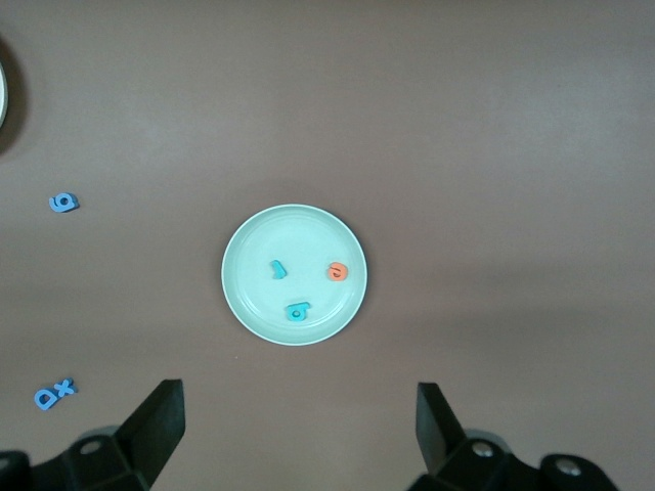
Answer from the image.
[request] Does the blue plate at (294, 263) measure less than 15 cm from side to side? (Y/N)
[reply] N.
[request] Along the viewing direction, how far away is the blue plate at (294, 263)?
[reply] 56.0 cm.
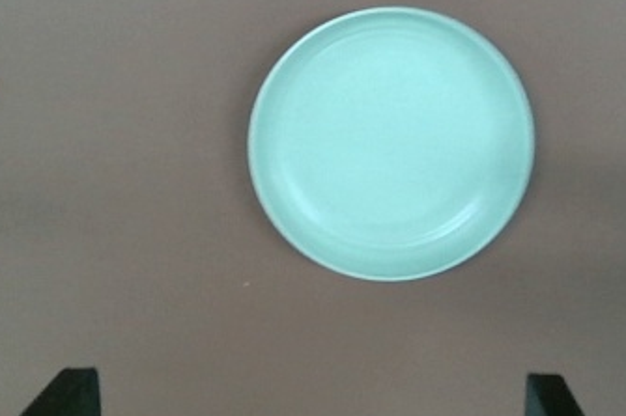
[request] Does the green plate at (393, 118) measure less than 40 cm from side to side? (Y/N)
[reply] Y.
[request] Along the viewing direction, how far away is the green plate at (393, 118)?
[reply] 52.5 cm.
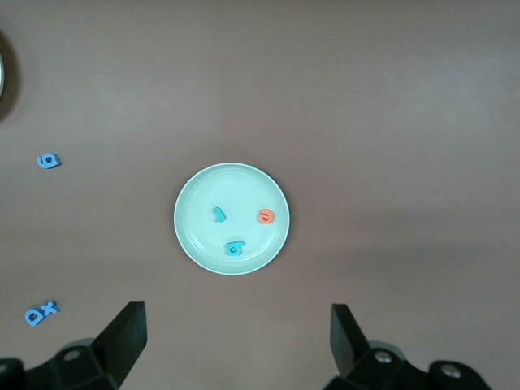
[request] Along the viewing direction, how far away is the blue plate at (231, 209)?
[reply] 55.9 cm.
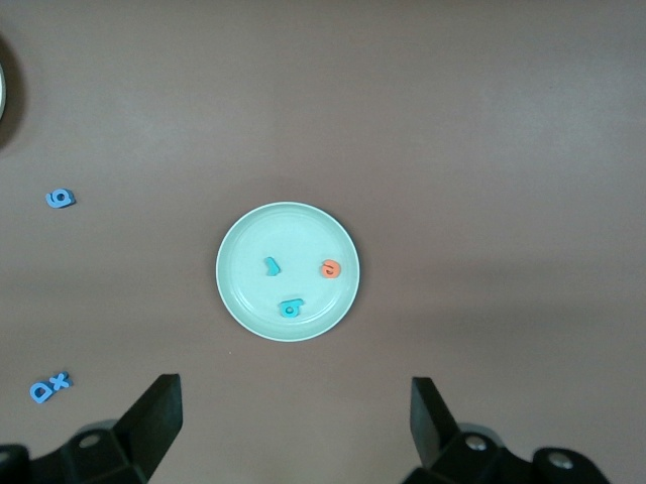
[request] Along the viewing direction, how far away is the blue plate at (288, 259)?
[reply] 55.8 cm.
